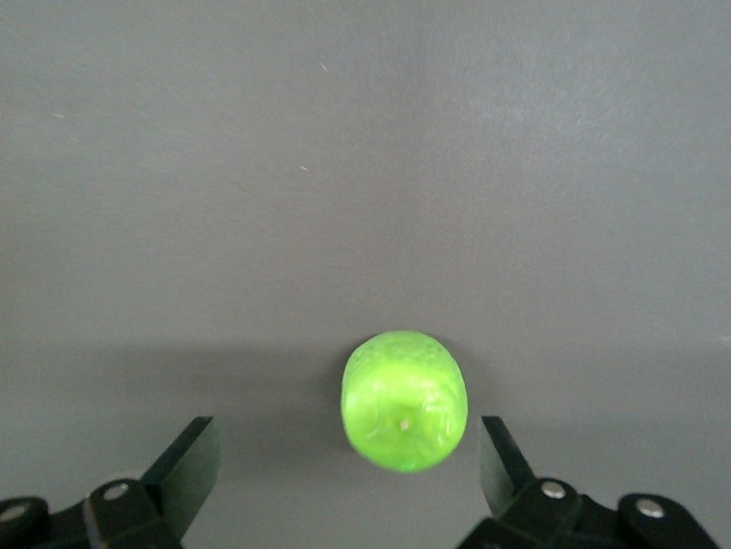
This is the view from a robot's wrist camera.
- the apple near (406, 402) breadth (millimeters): 69
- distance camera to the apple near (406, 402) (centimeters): 22
